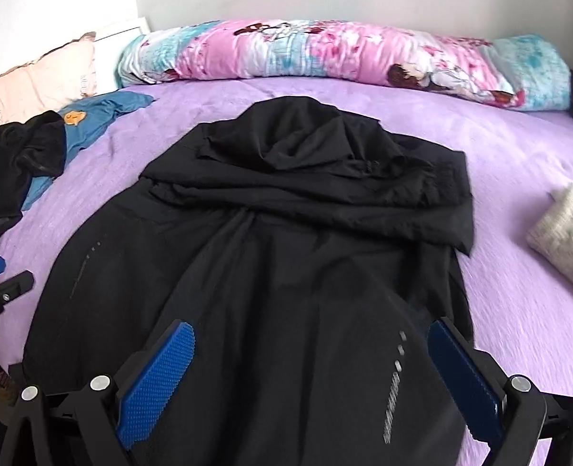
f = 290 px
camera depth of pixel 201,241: 37.5 centimeters
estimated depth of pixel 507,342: 23.1 centimeters
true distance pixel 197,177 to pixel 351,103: 49.4 centimeters
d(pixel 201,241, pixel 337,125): 29.2 centimeters
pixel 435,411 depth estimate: 18.3 centimeters
